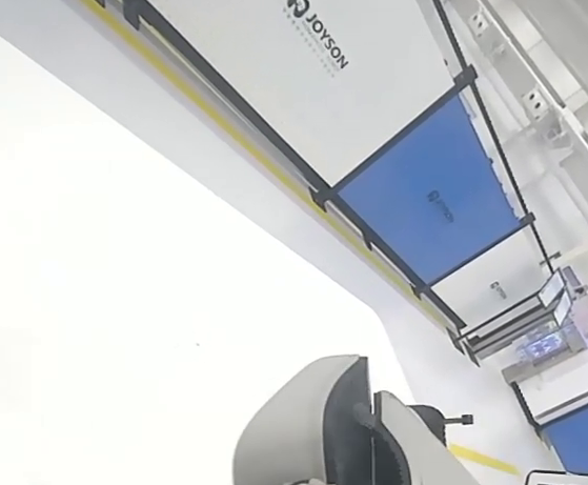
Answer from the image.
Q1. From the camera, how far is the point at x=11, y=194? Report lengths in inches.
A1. ~12.5 inches

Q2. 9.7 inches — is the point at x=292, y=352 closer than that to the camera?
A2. no

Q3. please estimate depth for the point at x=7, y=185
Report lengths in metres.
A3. ~0.320 metres

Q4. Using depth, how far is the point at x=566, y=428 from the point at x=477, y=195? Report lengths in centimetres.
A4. ~183.9 centimetres

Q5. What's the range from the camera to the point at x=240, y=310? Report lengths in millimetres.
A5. ~441 millimetres

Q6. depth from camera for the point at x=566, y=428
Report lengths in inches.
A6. ~115.8 inches

